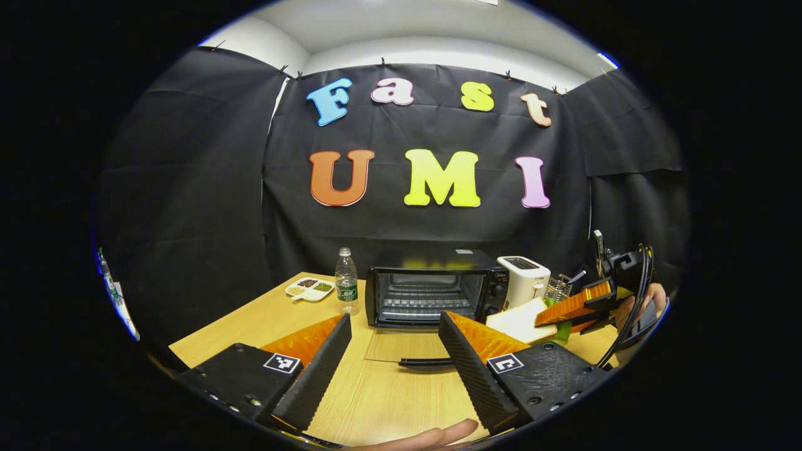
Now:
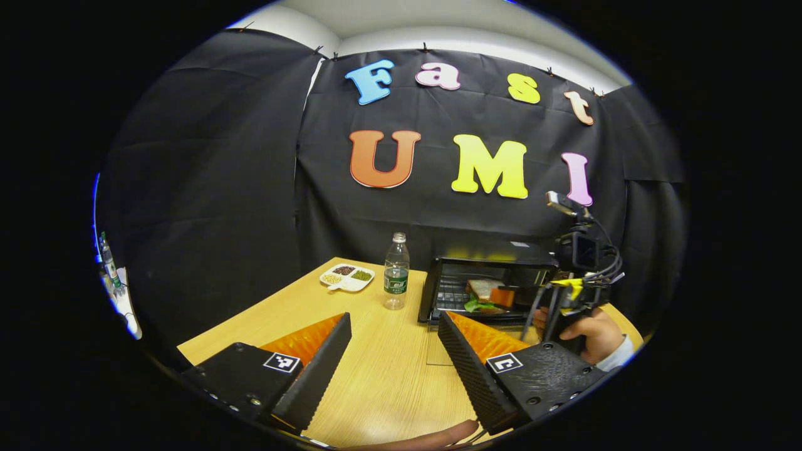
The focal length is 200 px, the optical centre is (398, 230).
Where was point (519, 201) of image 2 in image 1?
[472, 209]
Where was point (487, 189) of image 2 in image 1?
[439, 200]
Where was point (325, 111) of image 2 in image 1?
[288, 133]
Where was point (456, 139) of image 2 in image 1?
[408, 154]
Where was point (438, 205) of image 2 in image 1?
[393, 219]
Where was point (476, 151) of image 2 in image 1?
[427, 164]
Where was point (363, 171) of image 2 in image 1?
[322, 191]
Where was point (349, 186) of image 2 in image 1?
[310, 206]
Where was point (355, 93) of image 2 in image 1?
[315, 114]
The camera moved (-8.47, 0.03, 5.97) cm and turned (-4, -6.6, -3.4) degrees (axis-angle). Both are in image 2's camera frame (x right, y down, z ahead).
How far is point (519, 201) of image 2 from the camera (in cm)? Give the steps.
Same point in image 1: (472, 209)
Lens distortion: too large to triangulate
Depth by eye ≈ 75.4 cm
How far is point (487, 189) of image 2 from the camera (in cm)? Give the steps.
Same point in image 1: (439, 200)
Lens distortion: too large to triangulate
Depth by eye ≈ 78.5 cm
